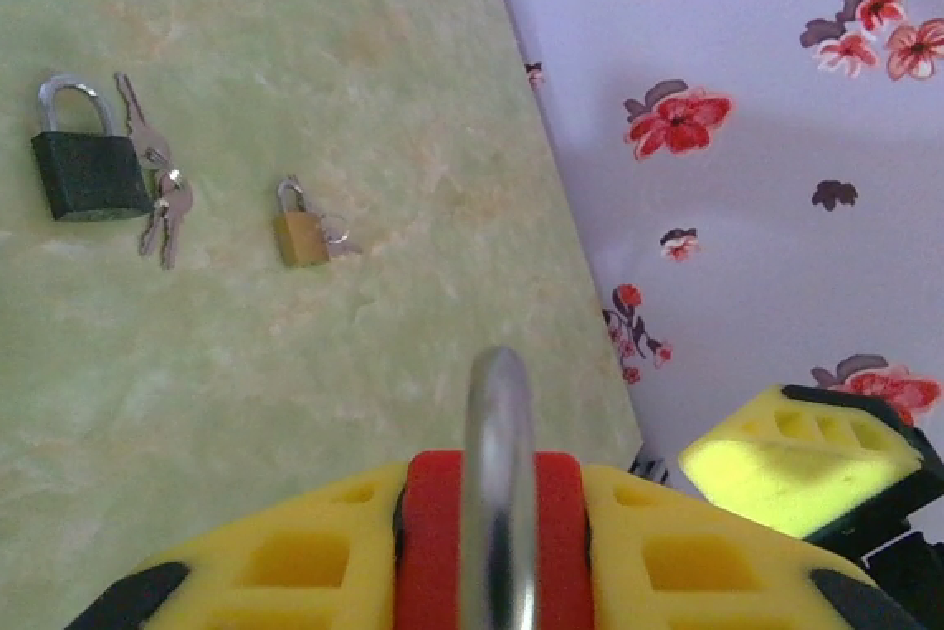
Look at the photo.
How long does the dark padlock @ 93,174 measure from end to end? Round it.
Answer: 2 in
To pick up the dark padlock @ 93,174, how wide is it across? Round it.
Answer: 1 in
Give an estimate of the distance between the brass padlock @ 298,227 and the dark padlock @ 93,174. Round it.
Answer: 4 in
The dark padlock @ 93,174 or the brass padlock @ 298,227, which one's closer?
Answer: the dark padlock
